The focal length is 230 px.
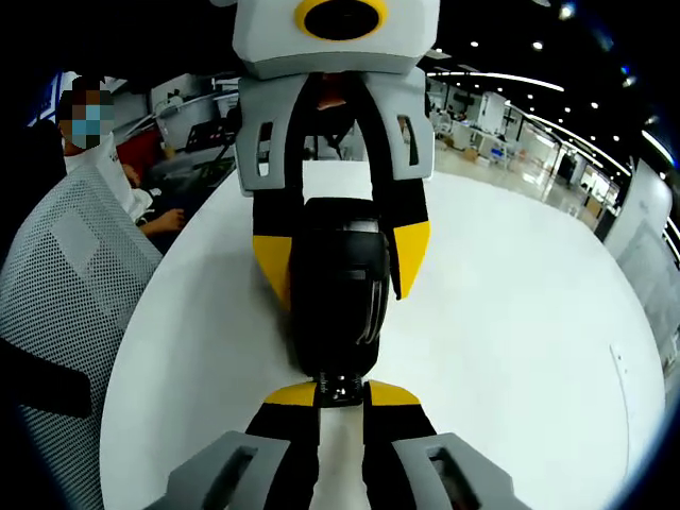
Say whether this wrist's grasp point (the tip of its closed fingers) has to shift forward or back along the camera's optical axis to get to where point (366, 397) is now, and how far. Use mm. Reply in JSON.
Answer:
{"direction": "back", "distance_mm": 35}

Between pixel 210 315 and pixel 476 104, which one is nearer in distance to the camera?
pixel 210 315

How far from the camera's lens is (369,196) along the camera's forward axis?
13.16 inches

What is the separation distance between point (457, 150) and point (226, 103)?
13.359ft

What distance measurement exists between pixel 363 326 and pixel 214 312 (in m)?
0.13

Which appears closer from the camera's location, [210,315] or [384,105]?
[384,105]

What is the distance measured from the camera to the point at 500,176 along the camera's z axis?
2.89 meters

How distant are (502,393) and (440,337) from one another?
0.07 metres

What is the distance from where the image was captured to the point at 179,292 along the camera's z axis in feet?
0.56

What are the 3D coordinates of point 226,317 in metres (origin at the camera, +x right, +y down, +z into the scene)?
(-0.092, 0.038, 0.159)

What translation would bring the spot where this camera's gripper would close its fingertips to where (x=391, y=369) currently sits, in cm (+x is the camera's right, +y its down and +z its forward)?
(2.8, 0.5, 1.3)

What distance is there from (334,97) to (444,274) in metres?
0.18

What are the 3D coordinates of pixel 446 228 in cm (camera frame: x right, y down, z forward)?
(13.3, -5.3, 26.4)

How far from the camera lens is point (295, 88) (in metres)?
0.08

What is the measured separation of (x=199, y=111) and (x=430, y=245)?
1213mm

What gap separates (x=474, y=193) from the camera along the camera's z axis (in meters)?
0.38

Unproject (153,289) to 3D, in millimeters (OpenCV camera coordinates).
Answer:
(-194, 20, 169)

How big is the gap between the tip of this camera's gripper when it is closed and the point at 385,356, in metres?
0.03

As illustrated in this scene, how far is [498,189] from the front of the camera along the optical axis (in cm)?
43.6

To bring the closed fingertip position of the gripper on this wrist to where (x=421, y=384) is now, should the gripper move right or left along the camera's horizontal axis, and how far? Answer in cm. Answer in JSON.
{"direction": "right", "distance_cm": 4.8}

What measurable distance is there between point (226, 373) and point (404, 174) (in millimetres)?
163

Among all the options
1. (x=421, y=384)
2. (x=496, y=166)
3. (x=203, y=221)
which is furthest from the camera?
(x=496, y=166)

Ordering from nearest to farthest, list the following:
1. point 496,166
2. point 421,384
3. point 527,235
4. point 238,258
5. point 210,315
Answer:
point 421,384, point 210,315, point 238,258, point 527,235, point 496,166

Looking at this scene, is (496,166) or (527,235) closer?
(527,235)

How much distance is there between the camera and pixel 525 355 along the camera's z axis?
0.14 metres

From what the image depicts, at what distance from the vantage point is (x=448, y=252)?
0.23 metres

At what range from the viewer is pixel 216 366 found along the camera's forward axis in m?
0.13
